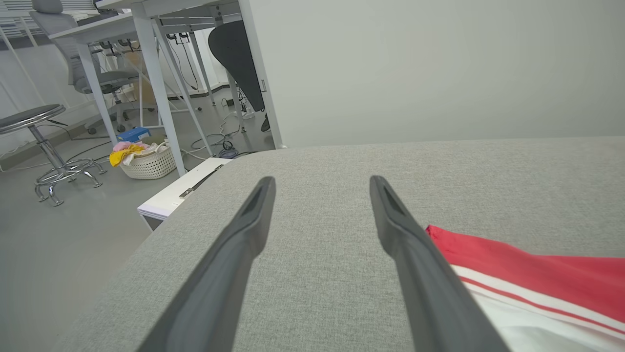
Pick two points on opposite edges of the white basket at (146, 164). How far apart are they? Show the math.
Actual span ≈ 14.0 cm
Endpoints: (144, 155), (151, 179)
Apparent span = √((151 - 144)² + (179 - 155)²) = 25 px
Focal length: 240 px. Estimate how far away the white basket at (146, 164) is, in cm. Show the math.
Distance = focal length · actual span / apparent span = 240 · 14.0 / 25 = 134.4 cm
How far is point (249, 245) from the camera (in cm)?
7.6
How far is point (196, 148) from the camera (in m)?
1.590
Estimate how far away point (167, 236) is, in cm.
33.8
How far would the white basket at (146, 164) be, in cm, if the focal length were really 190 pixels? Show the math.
Distance = focal length · actual span / apparent span = 190 · 14.0 / 25 = 106.4 cm
